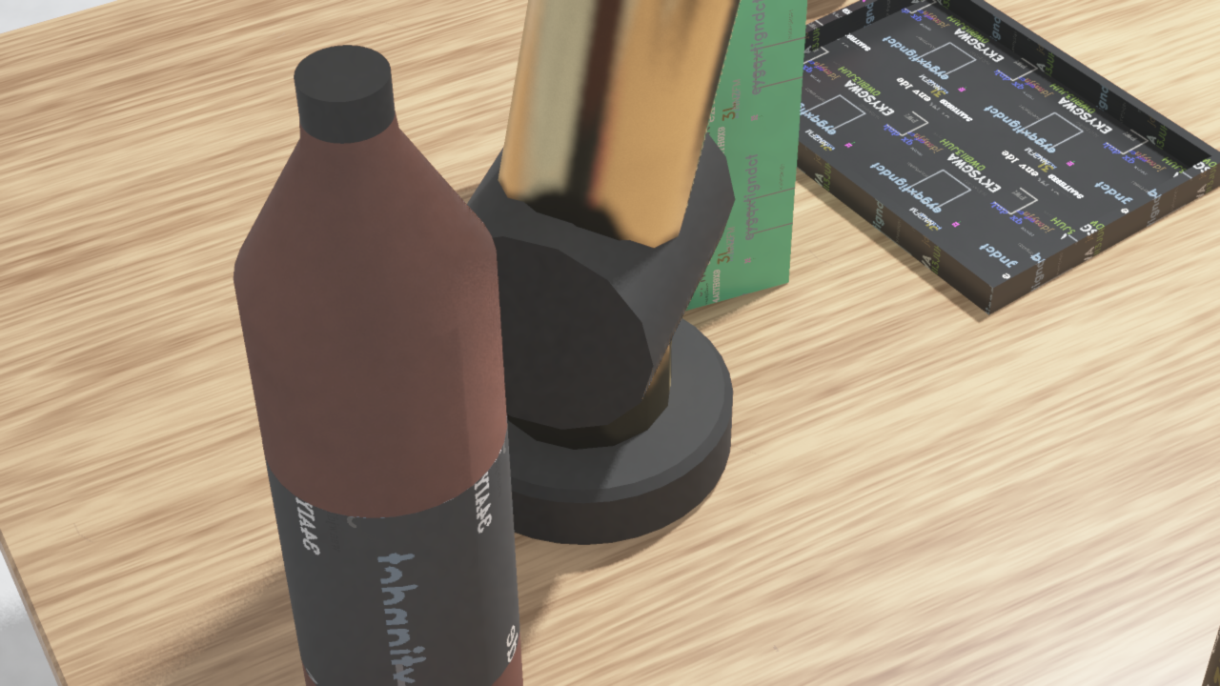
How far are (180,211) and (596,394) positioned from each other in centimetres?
33.0

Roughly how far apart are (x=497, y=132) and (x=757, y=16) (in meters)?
0.25

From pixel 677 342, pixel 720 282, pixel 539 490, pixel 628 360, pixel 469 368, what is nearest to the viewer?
pixel 469 368

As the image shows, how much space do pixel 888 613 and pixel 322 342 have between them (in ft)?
1.06

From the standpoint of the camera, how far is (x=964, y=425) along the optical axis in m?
0.96

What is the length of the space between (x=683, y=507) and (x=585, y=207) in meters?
0.17

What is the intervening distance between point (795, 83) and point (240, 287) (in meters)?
0.35

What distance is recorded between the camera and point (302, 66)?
2.112ft

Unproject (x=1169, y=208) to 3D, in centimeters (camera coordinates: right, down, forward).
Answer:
(28.8, -6.9, 106.8)

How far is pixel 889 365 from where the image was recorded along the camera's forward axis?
0.99 metres

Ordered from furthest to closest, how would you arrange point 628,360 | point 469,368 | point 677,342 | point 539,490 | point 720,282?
point 720,282 → point 677,342 → point 539,490 → point 628,360 → point 469,368

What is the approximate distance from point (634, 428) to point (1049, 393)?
0.685ft

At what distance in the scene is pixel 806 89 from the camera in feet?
3.77

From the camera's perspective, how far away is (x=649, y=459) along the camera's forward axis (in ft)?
2.95

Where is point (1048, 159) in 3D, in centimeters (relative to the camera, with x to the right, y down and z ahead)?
(23.3, -9.7, 110.0)

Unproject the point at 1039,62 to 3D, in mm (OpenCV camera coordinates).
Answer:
(239, -156, 1157)

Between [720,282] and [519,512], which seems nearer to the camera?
[519,512]

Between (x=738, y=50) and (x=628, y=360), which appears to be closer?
(x=628, y=360)

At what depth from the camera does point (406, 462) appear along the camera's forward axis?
0.70 m

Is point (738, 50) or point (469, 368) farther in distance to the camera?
point (738, 50)

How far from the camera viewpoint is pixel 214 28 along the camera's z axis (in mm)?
1202

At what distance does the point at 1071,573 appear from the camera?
35.30 inches

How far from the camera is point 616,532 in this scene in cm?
90.2
